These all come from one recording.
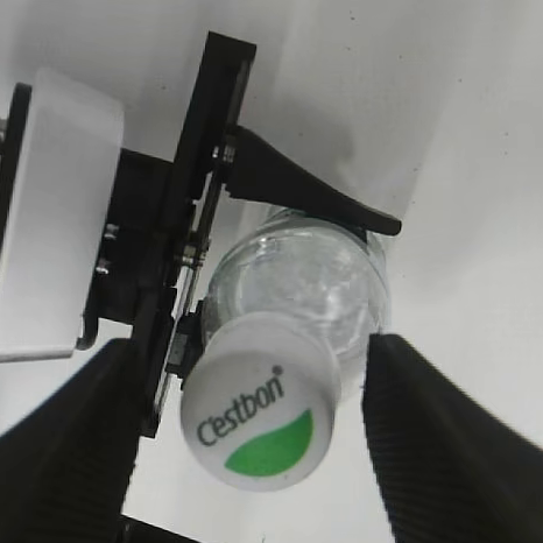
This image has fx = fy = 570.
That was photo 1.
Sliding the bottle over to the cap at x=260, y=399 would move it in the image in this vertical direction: down.
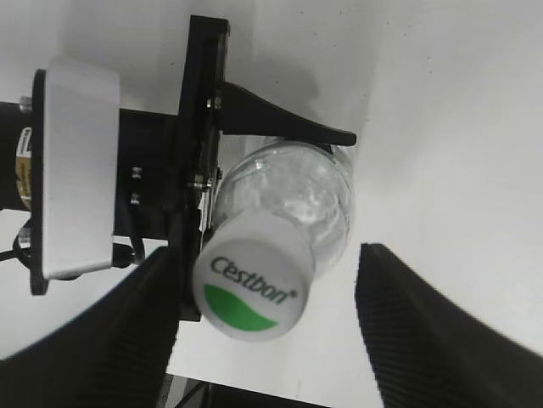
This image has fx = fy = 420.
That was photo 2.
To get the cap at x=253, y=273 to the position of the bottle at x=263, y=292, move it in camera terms 0.3 cm to the right, 0.5 cm down and 0.1 cm forward.
